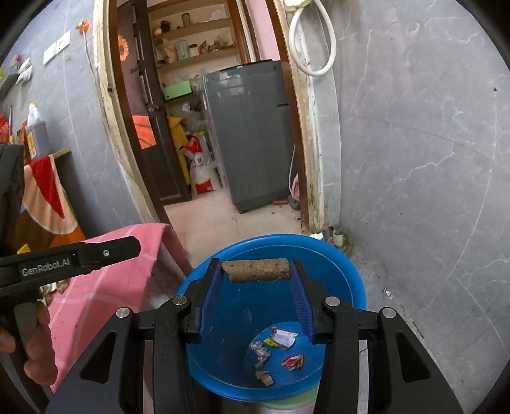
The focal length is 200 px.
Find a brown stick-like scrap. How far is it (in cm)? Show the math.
Location: (270, 269)
Opposite edges: (226, 272), (289, 269)
Size in pixels = √((289 − 226)² + (272 − 269)²) = 63 px
Actual size ≈ 3.7 cm
Distance from the camera = focal length × actual size ÷ size in pixels = 200 × 3.7 ÷ 63 = 11.7 cm
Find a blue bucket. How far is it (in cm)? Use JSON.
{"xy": [222, 362], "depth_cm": 25.2}
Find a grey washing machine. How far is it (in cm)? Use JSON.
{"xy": [247, 111], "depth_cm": 88.3}
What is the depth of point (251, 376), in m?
0.30
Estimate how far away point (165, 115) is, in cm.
116.2
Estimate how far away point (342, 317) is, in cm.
6.4
